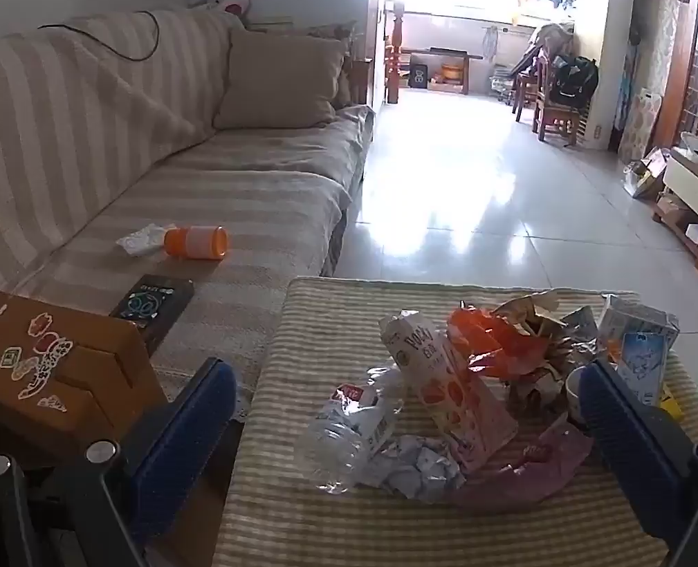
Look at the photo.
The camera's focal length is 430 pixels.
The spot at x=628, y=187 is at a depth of 2.09 meters.
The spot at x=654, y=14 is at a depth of 1.95 meters.
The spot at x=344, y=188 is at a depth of 1.21 meters.
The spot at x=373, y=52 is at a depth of 2.17 meters.
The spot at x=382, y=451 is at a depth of 0.34 meters.
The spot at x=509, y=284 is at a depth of 1.37 meters.
